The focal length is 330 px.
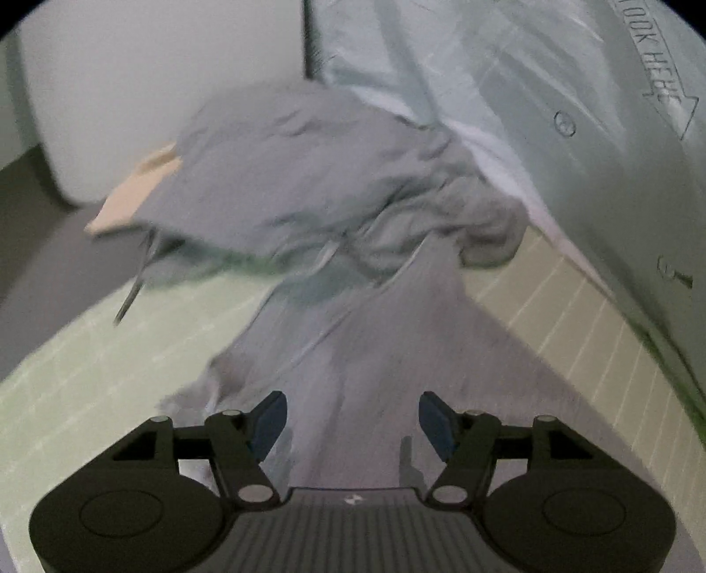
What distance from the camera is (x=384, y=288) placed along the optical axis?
26.1 centimetres

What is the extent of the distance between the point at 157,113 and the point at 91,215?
149 mm

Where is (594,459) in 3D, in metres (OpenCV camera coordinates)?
(0.065, 0.035, 0.065)

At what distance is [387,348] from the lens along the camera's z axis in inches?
9.27

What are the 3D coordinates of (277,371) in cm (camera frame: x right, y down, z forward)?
(-4.6, 2.9, 21.7)

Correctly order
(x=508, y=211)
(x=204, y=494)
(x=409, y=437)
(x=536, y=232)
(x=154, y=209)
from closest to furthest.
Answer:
1. (x=204, y=494)
2. (x=409, y=437)
3. (x=154, y=209)
4. (x=508, y=211)
5. (x=536, y=232)

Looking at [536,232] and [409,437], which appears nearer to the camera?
[409,437]

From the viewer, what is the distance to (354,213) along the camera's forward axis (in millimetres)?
256

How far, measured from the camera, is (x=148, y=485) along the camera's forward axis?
5.8cm

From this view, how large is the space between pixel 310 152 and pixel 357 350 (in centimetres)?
17.8

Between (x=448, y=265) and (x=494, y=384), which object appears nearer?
(x=494, y=384)

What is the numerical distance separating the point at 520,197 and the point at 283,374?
0.329 meters

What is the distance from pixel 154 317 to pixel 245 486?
8.59 inches

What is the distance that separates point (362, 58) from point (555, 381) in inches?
17.63

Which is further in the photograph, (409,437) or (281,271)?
(281,271)

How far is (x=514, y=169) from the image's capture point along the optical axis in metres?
0.325

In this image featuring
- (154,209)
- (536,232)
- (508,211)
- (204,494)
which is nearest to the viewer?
(204,494)

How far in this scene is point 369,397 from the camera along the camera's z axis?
21.6 cm

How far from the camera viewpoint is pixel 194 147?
28.9 centimetres

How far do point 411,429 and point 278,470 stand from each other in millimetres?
88

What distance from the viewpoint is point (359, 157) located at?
0.873 ft

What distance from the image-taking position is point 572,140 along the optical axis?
0.784 feet

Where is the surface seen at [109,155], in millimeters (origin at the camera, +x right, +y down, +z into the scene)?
(-290, -210, 288)
